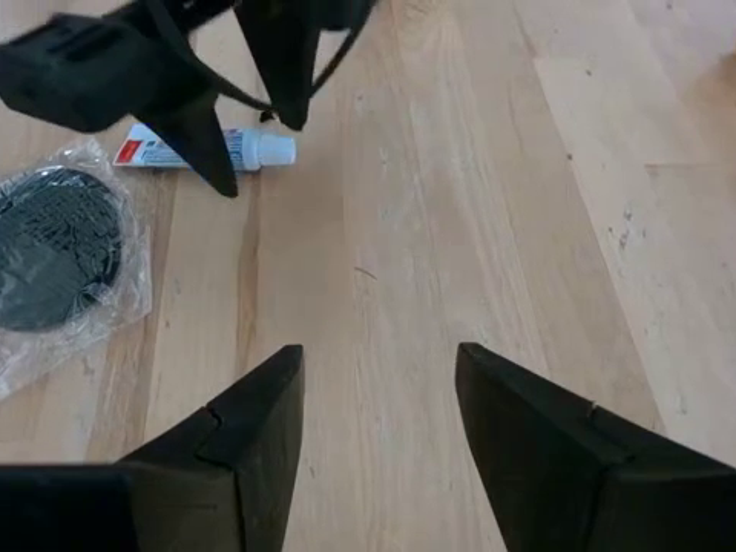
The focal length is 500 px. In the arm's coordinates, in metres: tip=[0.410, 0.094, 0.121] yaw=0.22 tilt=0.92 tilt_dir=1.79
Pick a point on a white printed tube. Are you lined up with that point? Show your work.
White printed tube: at (258, 147)
Spot straight below the gripper: (358, 473)
Gap right in the picture ~ -0.052 m
Gap up in the picture ~ 0.165 m
Picture right, in the arm's axes = (cos(yaw), sin(yaw)) = (cos(0.22), sin(0.22)) = (0.976, 0.218)
Picture up, in the arm's axes = (-sin(yaw), cos(yaw)) = (-0.218, 0.976)
Move = gap right * picture right + gap up * picture up = -0.052 * (0.976, 0.218) + 0.165 * (-0.218, 0.976) = (-0.087, 0.150) m
Target = tip + move = (0.410, 0.094) + (-0.087, 0.150) = (0.323, 0.244) m
Length of the move = sqrt((-0.087)**2 + 0.150**2) = 0.173 m
Lined up (within 0.02 m)? 0.173 >= 0.02, so no
